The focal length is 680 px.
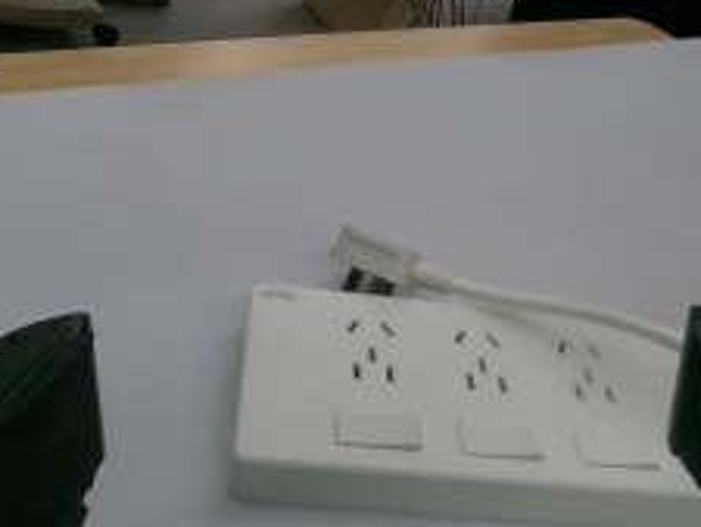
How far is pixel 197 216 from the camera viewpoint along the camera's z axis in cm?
34.5

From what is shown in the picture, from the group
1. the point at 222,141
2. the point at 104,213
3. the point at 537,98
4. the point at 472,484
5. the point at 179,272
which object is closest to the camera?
the point at 472,484

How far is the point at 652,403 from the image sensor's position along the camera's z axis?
0.268 meters

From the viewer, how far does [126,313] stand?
0.285 m

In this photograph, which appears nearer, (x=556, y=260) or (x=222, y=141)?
(x=556, y=260)

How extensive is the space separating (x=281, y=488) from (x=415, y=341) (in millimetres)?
81

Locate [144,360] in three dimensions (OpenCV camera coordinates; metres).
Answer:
(-0.083, 0.039, 0.268)

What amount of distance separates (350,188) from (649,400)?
194 mm

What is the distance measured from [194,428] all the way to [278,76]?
0.988 ft

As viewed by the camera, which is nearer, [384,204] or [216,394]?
[216,394]

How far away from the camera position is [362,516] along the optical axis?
0.233 metres

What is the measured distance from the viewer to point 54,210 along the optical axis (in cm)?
32.9

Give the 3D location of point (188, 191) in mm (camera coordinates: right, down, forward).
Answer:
(-87, -38, 359)

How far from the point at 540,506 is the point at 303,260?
0.516 feet

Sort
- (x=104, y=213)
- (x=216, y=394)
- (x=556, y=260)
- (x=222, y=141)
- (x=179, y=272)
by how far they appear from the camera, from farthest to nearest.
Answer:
(x=222, y=141) > (x=556, y=260) > (x=104, y=213) > (x=179, y=272) > (x=216, y=394)

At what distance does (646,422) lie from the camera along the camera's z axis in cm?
25.9

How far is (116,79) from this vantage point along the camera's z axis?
1.519 ft

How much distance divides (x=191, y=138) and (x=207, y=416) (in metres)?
0.201

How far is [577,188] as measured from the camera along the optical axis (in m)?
0.433

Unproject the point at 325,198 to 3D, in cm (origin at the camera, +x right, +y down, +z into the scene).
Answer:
(-1.4, -3.6, 37.7)

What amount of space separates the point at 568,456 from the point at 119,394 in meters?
0.167

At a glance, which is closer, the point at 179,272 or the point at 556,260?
the point at 179,272

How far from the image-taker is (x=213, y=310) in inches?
11.69
